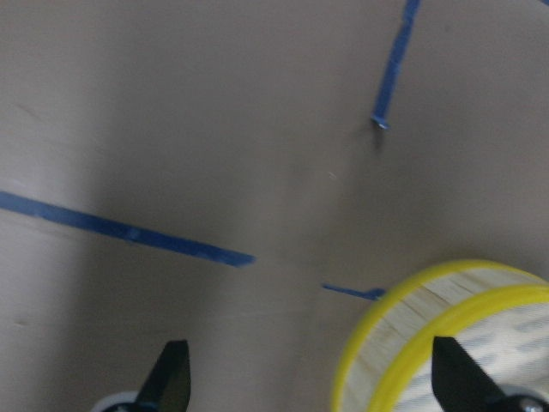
> Estimate the distance from the camera to the spot at pixel <30, 298>.
~25.4 cm
> Distance between the spot at pixel <408, 137> and the spot at pixel <177, 371> please
~19.5 cm
> Depth estimate for the spot at pixel <413, 397>, please.
~25.6 cm
> In terms of depth, which comes first from the camera: the spot at pixel <473, 341> or the spot at pixel <177, 371>?
the spot at pixel <177, 371>
> Work out how far the spot at pixel <408, 137> is from the camera's viewpoint.
~25.2 cm
> Q: distance between the spot at pixel <473, 341> and the spot at pixel <30, 298>?
~28.3 cm
> Taking depth into account, what's the distance between the spot at pixel <152, 183> and the spot at pixel <413, 397>?
~21.6 cm
> In this picture, how far from the camera is the spot at pixel <152, 183>?
~24.8 cm
